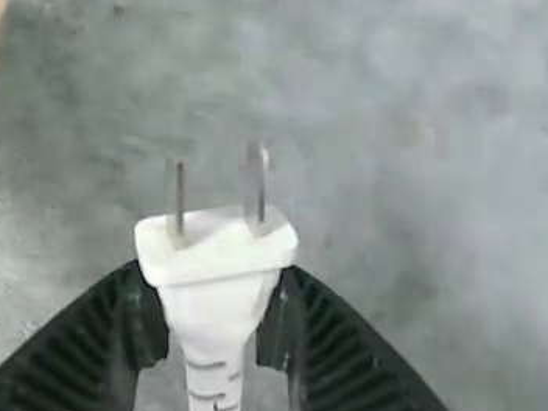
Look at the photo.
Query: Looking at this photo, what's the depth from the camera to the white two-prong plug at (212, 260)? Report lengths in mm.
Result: 118 mm, roughly.
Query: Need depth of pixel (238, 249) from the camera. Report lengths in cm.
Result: The camera is 11.9 cm from pixel (238, 249).
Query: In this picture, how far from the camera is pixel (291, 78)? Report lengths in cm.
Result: About 16.7 cm.
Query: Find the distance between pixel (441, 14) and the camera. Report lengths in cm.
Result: About 15.1 cm.
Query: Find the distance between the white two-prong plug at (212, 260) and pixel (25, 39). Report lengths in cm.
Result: 10.4 cm
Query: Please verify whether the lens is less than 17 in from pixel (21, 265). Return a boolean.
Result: True
